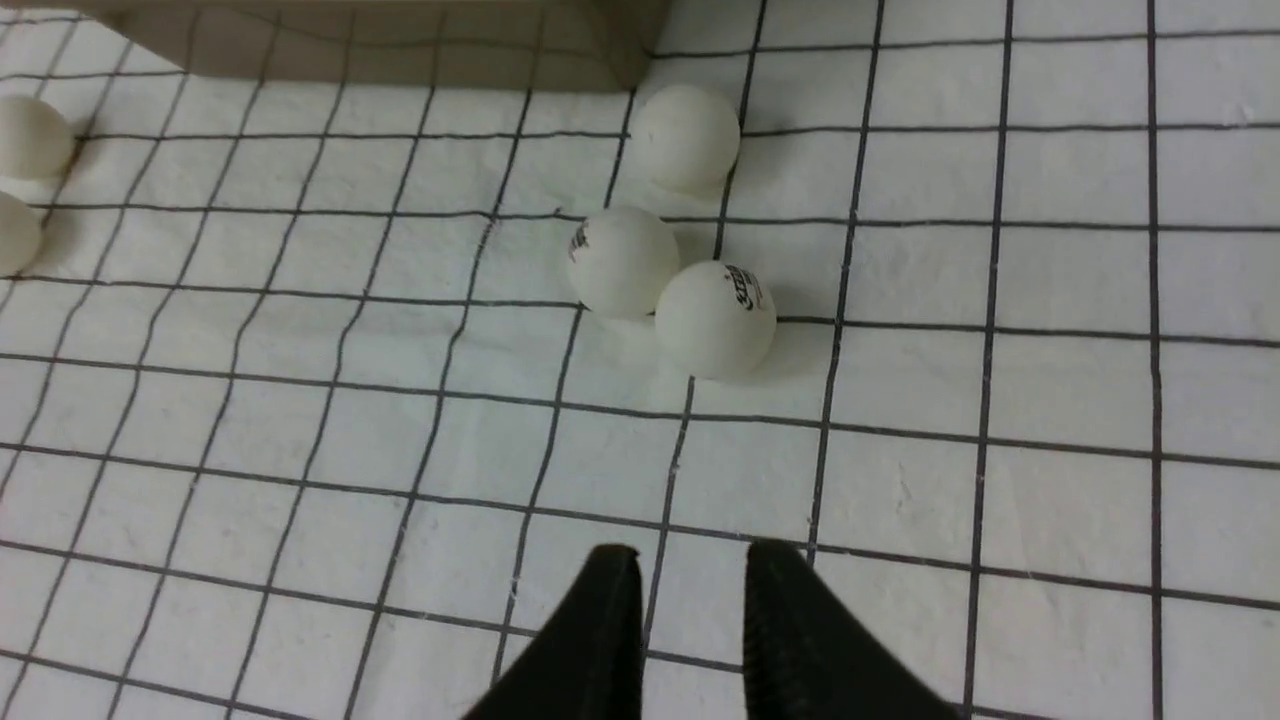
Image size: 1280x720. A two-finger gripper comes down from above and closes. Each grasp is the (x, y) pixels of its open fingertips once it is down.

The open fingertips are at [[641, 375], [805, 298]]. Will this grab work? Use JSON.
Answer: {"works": true}

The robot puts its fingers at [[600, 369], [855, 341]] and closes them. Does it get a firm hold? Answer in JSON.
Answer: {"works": true}

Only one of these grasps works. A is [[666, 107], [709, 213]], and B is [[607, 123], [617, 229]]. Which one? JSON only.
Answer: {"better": "A", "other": "slips"}

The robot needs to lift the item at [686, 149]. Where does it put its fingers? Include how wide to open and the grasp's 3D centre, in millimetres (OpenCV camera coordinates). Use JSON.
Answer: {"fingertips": [[594, 176], [793, 144]], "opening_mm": 72, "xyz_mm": [11, -77, 322]}

